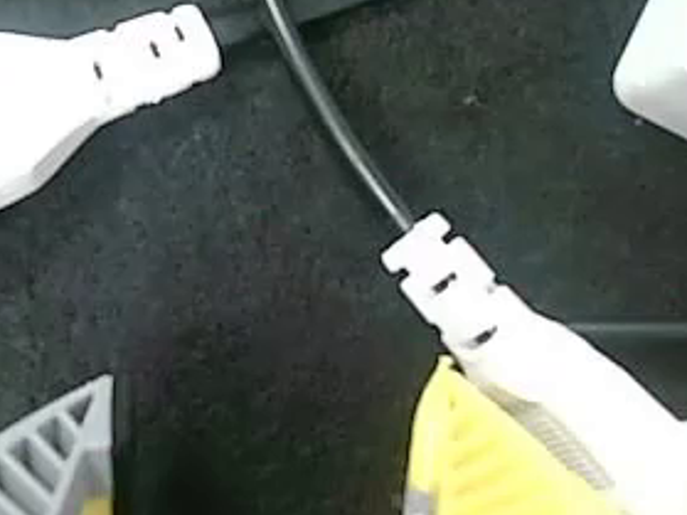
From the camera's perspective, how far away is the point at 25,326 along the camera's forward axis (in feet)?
0.43

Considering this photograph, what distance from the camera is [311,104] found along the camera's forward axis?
0.13 meters

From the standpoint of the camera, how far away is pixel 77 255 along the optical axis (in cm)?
13.3

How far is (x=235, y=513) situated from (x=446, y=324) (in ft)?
0.11

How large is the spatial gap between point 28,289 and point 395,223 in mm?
45

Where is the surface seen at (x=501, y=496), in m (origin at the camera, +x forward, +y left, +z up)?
(0.112, -0.015, -0.023)

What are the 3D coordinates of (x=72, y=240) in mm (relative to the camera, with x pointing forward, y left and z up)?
(133, 33, 2)

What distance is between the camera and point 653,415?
4.88 inches

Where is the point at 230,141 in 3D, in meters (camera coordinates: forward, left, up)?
(0.136, 0.014, 0.014)

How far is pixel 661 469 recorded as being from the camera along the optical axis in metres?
0.12

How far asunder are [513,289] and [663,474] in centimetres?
2.9

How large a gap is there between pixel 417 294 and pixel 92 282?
3.9 centimetres

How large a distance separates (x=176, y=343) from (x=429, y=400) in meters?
0.03

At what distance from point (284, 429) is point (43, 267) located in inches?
1.38

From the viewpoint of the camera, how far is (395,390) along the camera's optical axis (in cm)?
13.8

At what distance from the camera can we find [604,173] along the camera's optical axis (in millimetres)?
143

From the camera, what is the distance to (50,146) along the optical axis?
122 mm

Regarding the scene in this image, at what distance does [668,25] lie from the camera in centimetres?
13.4
